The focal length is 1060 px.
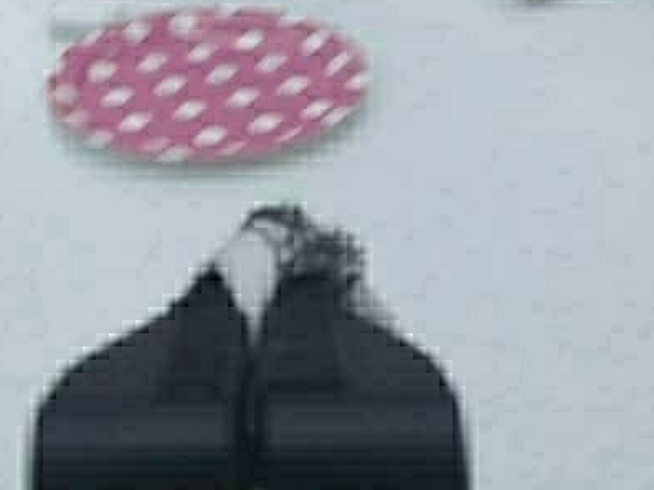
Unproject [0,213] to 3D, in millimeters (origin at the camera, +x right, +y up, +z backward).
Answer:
(-184, 18, -598)

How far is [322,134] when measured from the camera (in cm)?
66.1

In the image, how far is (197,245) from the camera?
57.2 centimetres

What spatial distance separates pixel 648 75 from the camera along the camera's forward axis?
713 millimetres

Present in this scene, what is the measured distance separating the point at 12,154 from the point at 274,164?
16.2cm

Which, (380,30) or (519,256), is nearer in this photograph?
(519,256)

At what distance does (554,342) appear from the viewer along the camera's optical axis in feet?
1.669

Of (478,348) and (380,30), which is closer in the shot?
(478,348)

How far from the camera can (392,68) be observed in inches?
28.58

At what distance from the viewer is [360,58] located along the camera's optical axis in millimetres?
711

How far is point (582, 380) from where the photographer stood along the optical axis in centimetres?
48.8

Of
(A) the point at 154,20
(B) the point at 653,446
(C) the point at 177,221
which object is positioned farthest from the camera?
(A) the point at 154,20

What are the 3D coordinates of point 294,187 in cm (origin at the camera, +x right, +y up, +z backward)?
(-1.9, 3.3, -61.5)

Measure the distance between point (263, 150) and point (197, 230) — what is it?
2.79 inches

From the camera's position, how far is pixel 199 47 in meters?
0.752

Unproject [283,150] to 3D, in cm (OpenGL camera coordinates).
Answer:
(-2.7, 5.7, -64.7)

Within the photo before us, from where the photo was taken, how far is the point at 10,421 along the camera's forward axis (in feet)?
1.546

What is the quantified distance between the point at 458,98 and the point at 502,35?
9.9cm

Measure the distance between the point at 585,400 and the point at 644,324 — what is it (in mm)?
63

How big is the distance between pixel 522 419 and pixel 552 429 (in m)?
0.013

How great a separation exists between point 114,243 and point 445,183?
0.190 meters

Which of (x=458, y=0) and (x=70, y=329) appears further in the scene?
(x=458, y=0)

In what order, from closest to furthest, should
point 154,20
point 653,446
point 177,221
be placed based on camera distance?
point 653,446 < point 177,221 < point 154,20
